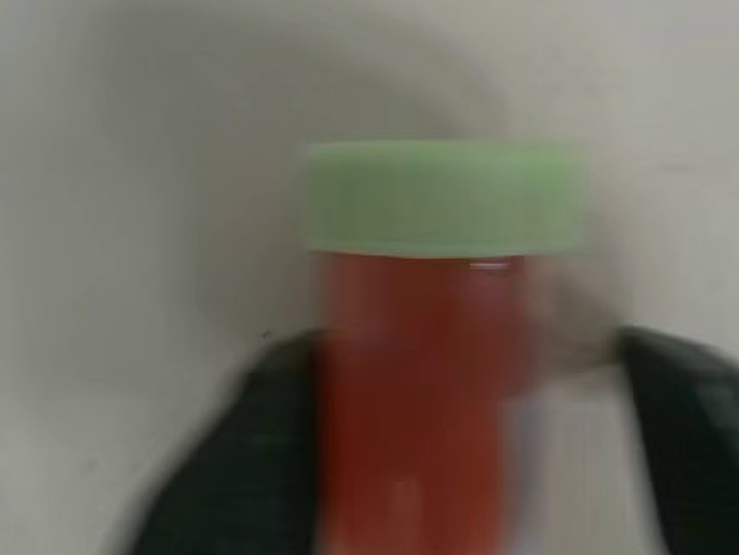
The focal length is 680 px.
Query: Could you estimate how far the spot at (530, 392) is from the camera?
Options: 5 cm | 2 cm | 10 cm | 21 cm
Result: 10 cm
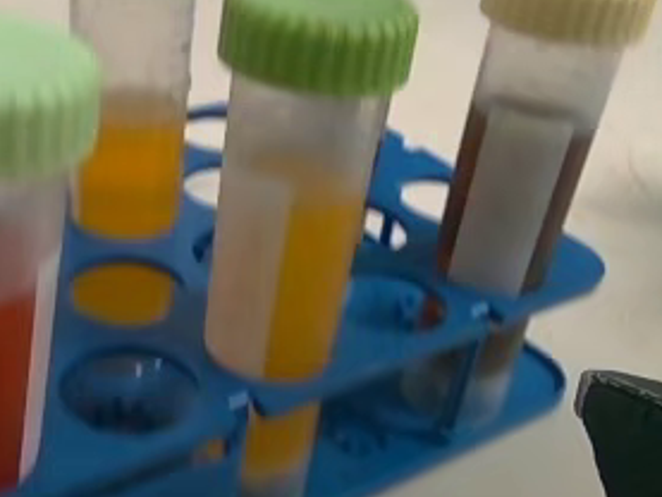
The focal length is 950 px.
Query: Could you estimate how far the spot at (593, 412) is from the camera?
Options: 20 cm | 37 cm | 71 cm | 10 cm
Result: 10 cm
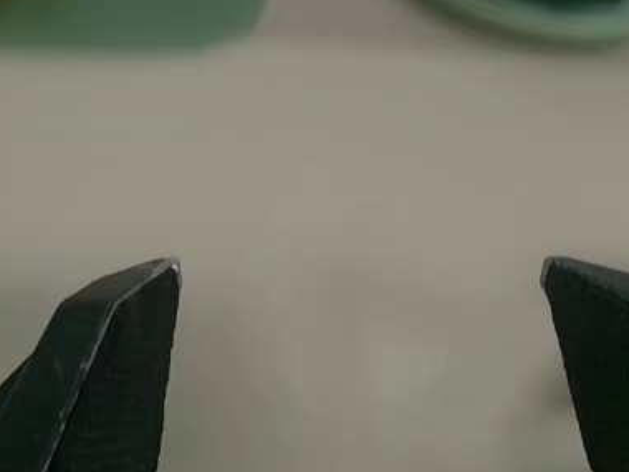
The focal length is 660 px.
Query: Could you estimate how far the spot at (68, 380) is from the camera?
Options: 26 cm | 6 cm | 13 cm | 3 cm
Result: 6 cm
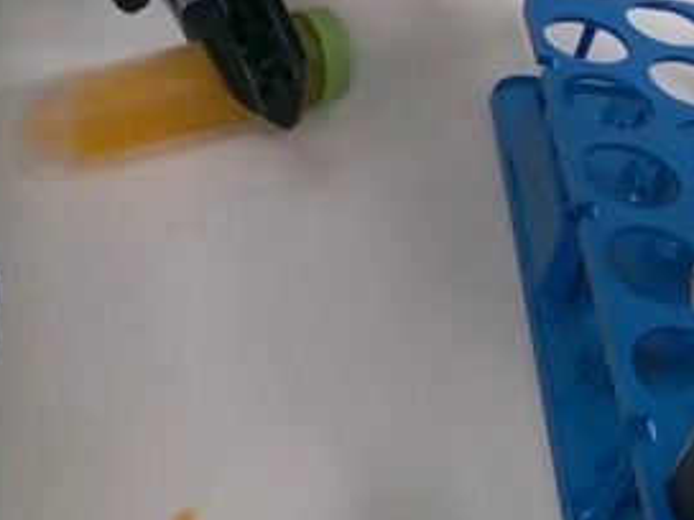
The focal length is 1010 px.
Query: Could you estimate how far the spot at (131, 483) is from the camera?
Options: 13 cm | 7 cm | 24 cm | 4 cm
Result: 24 cm
